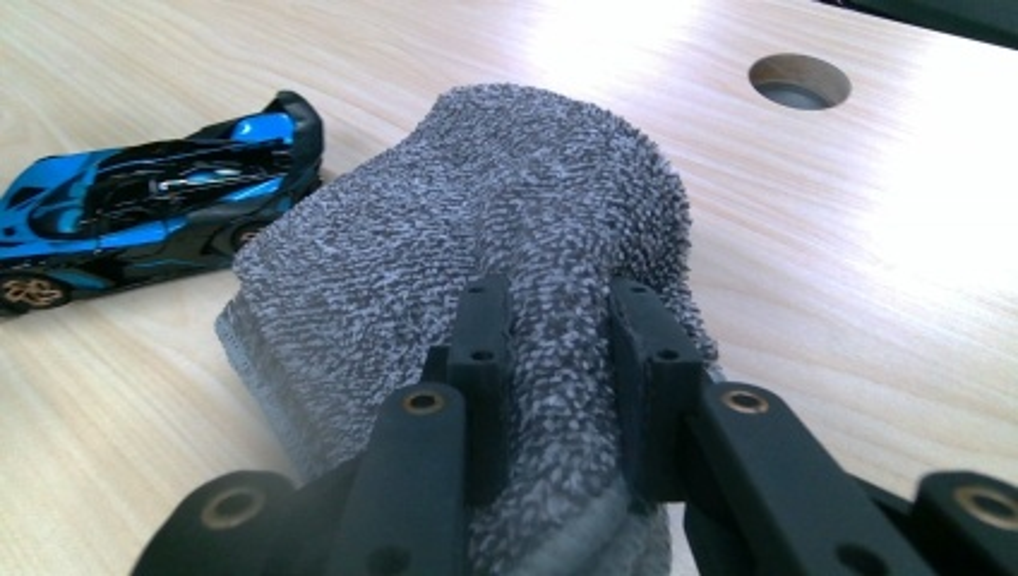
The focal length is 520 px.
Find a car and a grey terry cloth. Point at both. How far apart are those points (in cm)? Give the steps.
Car: at (128, 217), depth: about 20.1 cm
Grey terry cloth: at (524, 190), depth: about 11.1 cm
Gap in the image plane: about 15.1 cm
Depth gap = 20.1 - 11.1 = 9.0 cm
Distance = sqrt(gap in the image plane^2 + depth gap^2) = sqrt(15.1^2 + 9.0^2) = 17.6 cm
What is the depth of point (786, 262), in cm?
20.3
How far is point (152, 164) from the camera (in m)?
0.209
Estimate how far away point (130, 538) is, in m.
0.157
